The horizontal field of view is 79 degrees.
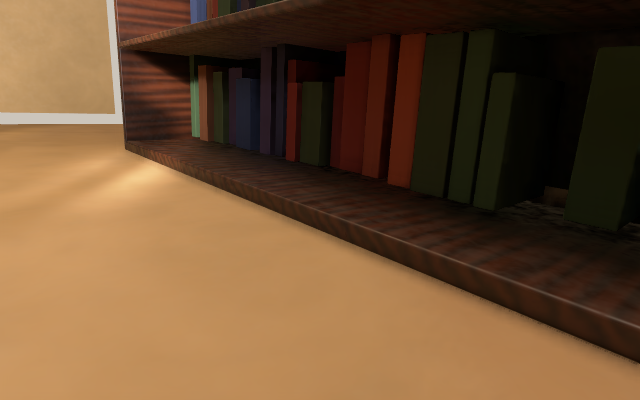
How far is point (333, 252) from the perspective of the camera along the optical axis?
807mm

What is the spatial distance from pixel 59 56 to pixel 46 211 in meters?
4.576

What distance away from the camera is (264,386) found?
0.424m

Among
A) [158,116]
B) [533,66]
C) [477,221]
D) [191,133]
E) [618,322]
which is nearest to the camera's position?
[618,322]

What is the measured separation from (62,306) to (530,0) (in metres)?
0.934

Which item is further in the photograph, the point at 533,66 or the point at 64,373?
the point at 533,66

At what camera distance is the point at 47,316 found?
53.3cm

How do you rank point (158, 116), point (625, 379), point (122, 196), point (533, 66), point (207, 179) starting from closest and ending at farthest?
point (625, 379), point (533, 66), point (122, 196), point (207, 179), point (158, 116)

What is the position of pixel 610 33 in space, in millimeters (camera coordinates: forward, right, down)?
(946, 702, -402)

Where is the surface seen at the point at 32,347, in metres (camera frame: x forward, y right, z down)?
(0.468, -0.344, 0.176)

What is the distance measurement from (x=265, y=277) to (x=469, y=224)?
477 mm

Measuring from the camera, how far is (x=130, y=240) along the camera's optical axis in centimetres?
81.7

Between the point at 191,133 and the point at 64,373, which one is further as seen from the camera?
the point at 191,133

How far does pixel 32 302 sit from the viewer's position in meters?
0.565

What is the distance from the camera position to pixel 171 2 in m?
2.019

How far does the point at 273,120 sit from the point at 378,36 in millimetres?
575

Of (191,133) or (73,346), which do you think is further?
(191,133)

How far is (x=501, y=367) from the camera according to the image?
1.556 ft

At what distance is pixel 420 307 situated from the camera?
60.5 centimetres

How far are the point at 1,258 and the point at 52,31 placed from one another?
491.2 centimetres

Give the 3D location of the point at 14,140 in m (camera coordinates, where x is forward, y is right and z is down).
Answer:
(2.196, -1.714, -0.334)

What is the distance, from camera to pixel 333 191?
3.694 ft

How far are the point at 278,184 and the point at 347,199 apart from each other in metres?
0.247
